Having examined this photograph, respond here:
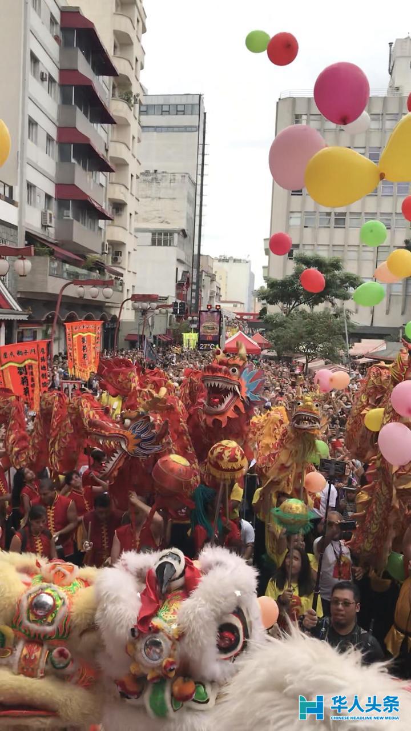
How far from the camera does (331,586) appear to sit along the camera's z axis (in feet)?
12.8

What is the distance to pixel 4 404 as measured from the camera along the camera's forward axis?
18.4ft

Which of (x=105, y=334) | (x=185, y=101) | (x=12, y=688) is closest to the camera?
(x=12, y=688)

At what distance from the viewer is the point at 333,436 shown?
308 inches

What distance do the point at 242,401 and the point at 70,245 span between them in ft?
67.6

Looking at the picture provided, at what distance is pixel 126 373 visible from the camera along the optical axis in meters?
6.40

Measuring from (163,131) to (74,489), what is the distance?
6031 cm

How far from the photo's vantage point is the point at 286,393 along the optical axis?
8.94 m

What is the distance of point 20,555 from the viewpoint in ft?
7.31

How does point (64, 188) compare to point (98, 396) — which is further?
point (64, 188)

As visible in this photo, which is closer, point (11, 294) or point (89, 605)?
point (89, 605)

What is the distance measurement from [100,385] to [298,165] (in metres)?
3.50

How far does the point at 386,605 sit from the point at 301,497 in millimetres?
1273

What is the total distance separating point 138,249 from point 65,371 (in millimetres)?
37281

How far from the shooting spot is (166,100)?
6028 cm

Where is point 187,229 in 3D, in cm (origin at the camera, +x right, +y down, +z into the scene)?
(-169, -1280, 5575)

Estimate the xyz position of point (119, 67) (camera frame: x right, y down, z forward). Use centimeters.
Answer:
(-427, -1470, 2928)

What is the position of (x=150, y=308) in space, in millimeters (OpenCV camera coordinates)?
(-2002, -2107, 21781)

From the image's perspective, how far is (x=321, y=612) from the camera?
364cm

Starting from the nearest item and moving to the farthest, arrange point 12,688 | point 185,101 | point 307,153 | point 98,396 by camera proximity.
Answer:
point 12,688 < point 307,153 < point 98,396 < point 185,101

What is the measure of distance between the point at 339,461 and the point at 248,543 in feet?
3.08

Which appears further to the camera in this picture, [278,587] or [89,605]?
[278,587]

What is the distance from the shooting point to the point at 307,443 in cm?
472
